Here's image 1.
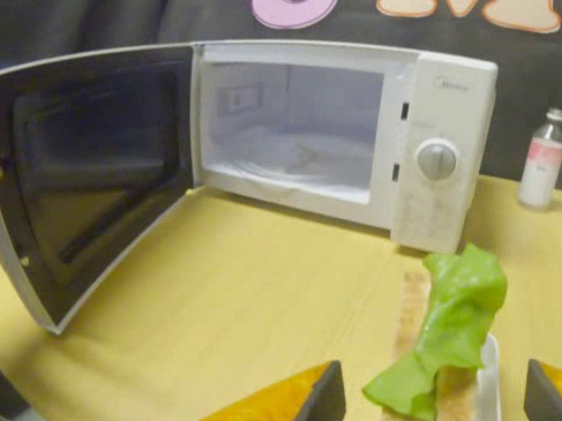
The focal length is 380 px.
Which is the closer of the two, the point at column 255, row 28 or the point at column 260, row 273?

The point at column 260, row 273.

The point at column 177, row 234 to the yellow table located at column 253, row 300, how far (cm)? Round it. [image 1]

18 cm.

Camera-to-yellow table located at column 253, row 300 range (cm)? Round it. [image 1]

36 cm.

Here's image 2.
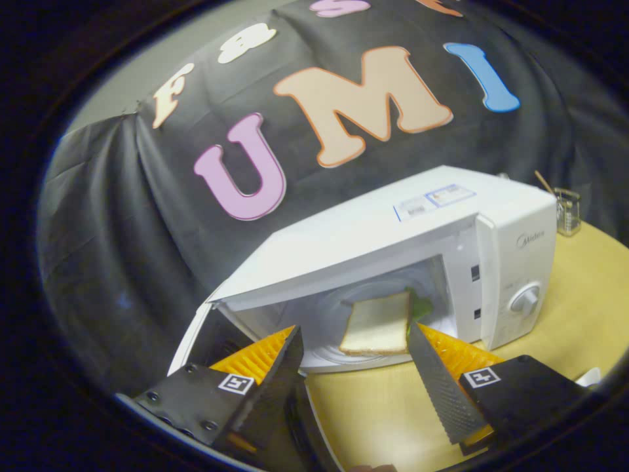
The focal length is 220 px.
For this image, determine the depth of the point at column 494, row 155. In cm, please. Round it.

35 cm.

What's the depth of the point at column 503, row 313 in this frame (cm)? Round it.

15 cm.

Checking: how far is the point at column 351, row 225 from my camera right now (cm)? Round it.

27 cm.

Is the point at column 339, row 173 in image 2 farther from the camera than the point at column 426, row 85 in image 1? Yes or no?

Yes.

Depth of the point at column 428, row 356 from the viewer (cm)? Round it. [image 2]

9 cm.

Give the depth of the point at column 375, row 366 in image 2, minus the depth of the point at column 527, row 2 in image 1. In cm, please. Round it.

-19 cm.

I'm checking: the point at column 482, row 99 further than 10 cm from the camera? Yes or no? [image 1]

Yes.

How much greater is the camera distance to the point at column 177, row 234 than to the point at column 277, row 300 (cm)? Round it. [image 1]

12 cm.

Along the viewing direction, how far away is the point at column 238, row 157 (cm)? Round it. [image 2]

51 cm.

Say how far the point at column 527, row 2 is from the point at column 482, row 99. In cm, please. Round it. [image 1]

42 cm.

